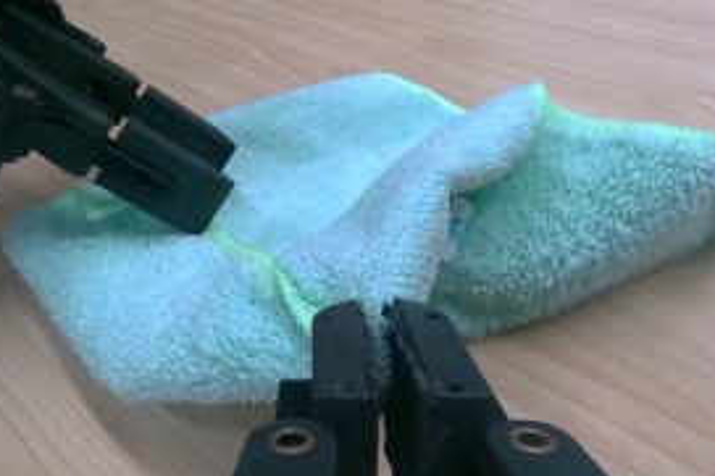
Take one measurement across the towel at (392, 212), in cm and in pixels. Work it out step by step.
Physical size ≈ 21.2 cm
Edges: (48, 312), (685, 129)
Apparent size = √((685 - 48)² + (312 - 129)²) = 663 px
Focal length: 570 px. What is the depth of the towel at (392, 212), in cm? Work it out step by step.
Distance = focal length × physical size / apparent size = 570 × 21.2 / 663 = 18.2 cm
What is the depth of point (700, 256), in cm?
19.5
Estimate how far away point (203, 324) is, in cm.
15.7
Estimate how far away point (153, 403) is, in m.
0.18
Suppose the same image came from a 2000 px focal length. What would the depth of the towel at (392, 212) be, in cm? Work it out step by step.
Distance = focal length × physical size / apparent size = 2000 × 21.2 / 663 = 64.0 cm
